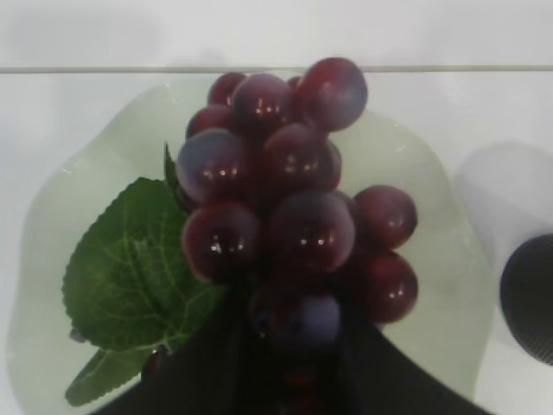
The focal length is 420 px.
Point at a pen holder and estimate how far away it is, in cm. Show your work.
Position in the image: (529, 298)
Opposite edges: (526, 241), (526, 351)
Size in pixels = 351 - 241 = 110 px
Real size ~ 6.3 cm
Distance = focal length * real size / size in pixels = 420 * 6.3 / 110 = 24.1 cm
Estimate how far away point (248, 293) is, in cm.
10.4
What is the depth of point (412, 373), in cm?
7.3
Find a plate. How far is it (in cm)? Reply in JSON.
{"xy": [415, 173], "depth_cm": 26.9}
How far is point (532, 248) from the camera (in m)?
0.25
